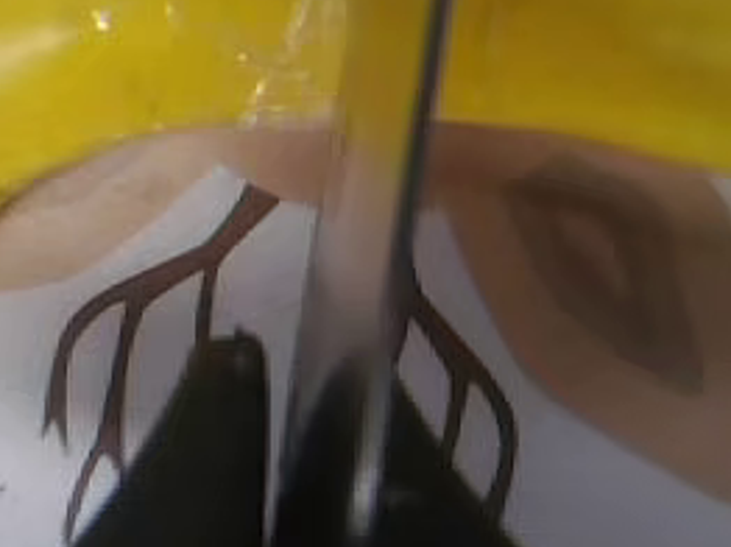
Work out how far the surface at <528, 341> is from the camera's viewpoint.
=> 20.6 centimeters from the camera.
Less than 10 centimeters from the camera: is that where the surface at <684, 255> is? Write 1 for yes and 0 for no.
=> 0
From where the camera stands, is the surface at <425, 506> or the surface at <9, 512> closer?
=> The surface at <425, 506>, I think.
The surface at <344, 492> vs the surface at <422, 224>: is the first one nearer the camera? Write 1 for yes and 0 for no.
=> 1
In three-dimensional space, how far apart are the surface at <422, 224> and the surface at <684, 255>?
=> I get 3.8 centimeters.
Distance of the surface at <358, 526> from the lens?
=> The depth is 9.1 centimeters.
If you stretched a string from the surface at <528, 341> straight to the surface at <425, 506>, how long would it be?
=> Around 11.5 centimeters.
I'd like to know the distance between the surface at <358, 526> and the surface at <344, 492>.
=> My estimate is 0.5 centimeters.
